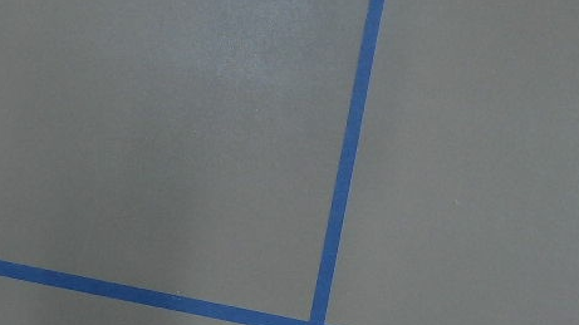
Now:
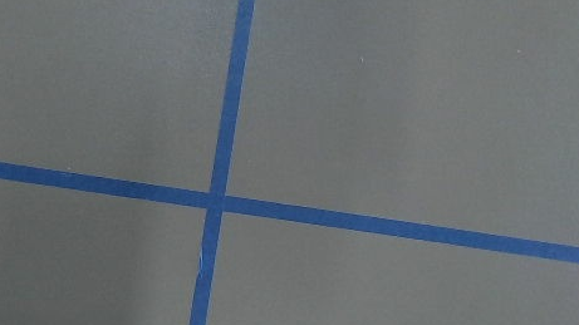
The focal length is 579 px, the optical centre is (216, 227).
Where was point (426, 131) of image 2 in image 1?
[516, 272]
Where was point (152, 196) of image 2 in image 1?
[256, 322]
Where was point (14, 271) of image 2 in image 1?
out of view
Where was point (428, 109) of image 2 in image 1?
[519, 252]
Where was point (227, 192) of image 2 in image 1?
[327, 322]
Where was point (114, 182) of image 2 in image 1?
[221, 307]
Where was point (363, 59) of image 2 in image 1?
[459, 201]
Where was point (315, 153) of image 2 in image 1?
[411, 288]
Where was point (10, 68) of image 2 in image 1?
[130, 194]
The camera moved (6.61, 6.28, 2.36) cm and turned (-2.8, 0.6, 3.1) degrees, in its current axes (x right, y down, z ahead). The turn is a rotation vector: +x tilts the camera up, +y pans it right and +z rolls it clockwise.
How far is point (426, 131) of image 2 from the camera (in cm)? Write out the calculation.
Match in image 1: (516, 272)
Lens distortion: small
Corrected for the turn = (516, 272) rotated by (2.8, -0.6, -3.1) degrees = (509, 227)
Parallax in y = 227 − 131 = 96 px
Pixels from centre = 227 − 227 = 0 px
Depth = (focal length × move down − pixels from centre × move ahead) / parallax = (579 × 6.28 − 0 × 2.36) / 96 = (3636.12 − 0) / 96 = 3636.12 / 96 = 37.9 cm
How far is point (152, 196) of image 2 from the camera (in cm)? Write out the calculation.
Match in image 1: (256, 322)
Lens distortion: small
Corrected for the turn = (256, 322) rotated by (2.8, -0.6, -3.1) degrees = (254, 291)
Parallax in x = 254 − 152 = 102 px
Pixels from centre = 254 − 216 = 38 px
Depth = (focal length × move right − pixels from centre × move ahead) / parallax = (579 × 6.61 − 38 × 2.36) / 102 = (3827.19 − 89.68) / 102 = 3737.51 / 102 = 36.6 cm
